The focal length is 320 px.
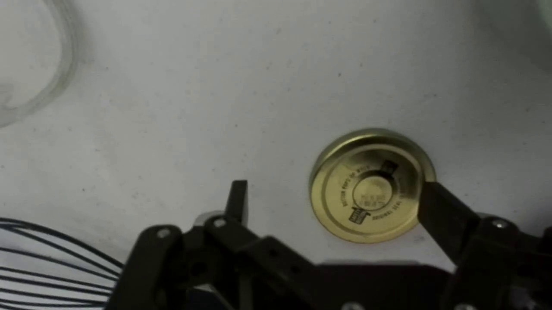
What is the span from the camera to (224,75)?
0.512 ft

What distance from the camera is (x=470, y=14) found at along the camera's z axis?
143 millimetres

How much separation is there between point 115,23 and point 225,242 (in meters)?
0.12

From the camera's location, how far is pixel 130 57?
0.15 meters

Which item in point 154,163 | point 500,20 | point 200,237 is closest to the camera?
point 200,237

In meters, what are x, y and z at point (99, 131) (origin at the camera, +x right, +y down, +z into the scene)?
(-0.094, -0.013, 0.168)

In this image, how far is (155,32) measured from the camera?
14.9cm

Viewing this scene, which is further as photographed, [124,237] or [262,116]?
[124,237]

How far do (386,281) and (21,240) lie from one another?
0.21 meters

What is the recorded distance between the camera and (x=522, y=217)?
180mm

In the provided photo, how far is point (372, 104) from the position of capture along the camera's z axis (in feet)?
0.52

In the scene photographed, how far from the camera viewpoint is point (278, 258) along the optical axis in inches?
3.49

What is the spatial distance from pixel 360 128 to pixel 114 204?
0.479ft

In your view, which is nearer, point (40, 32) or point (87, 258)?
point (40, 32)

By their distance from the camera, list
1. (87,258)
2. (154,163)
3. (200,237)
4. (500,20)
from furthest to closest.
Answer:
1. (87,258)
2. (154,163)
3. (500,20)
4. (200,237)

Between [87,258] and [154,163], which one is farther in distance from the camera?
[87,258]

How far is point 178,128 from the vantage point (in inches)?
6.57

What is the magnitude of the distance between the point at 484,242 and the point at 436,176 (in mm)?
81

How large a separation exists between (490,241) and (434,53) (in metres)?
0.09

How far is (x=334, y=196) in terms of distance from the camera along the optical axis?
0.17 m

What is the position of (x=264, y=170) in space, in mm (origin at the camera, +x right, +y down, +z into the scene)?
(-7, 8, 174)

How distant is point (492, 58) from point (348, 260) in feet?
0.43

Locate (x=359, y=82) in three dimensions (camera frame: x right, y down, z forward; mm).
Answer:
(41, -37, 156)
